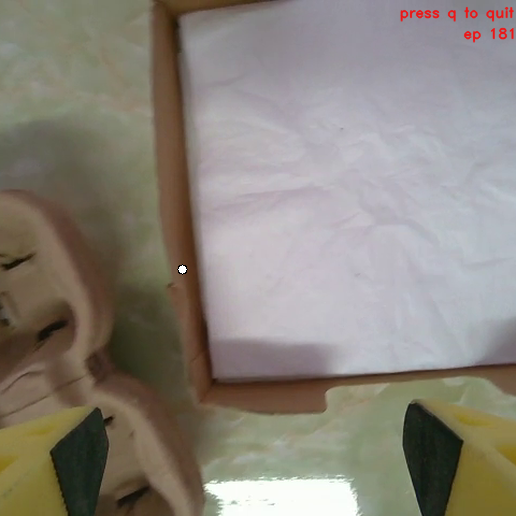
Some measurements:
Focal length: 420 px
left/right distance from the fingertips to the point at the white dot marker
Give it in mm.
Left by 36 millimetres
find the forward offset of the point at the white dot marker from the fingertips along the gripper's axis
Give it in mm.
127 millimetres
